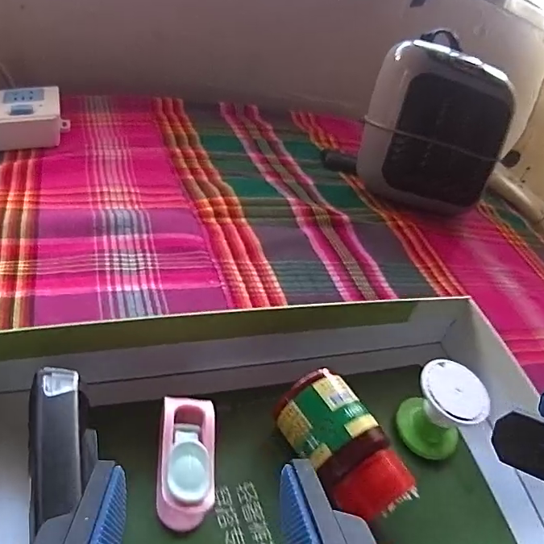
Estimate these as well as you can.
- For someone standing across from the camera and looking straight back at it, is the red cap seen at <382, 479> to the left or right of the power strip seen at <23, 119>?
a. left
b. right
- a.
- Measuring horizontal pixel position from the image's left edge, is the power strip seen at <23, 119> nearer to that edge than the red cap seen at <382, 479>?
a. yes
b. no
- a.
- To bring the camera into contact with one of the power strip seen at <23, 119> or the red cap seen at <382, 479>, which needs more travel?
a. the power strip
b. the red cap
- a.
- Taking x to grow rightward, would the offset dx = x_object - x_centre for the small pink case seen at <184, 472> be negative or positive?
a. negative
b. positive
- a.
